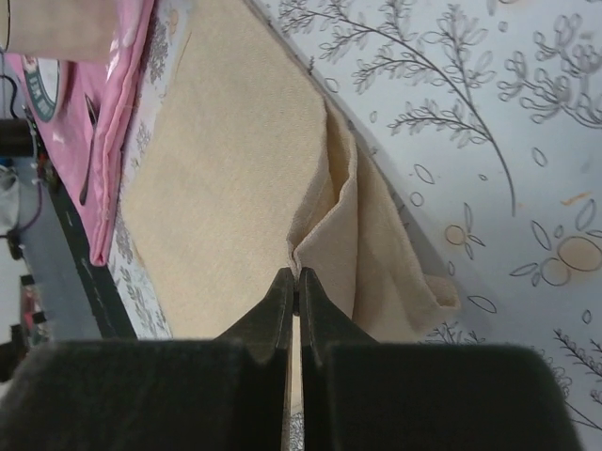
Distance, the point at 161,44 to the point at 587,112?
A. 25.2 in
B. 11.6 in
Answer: B
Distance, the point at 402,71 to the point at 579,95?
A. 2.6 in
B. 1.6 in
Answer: A
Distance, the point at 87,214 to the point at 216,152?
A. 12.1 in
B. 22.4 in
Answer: A
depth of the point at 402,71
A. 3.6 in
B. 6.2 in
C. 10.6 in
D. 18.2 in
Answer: B
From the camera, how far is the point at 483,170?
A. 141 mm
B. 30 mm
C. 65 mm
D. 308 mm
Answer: A
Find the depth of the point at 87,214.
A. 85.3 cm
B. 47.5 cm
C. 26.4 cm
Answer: B
